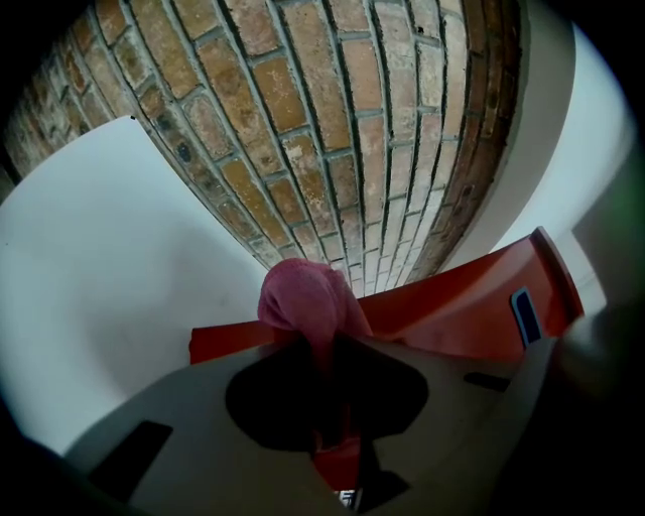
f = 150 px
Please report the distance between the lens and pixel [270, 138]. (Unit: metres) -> 0.187 m
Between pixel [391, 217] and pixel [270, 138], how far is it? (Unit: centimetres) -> 31.4 cm
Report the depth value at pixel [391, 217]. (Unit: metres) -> 0.358 m
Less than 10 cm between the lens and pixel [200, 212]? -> no
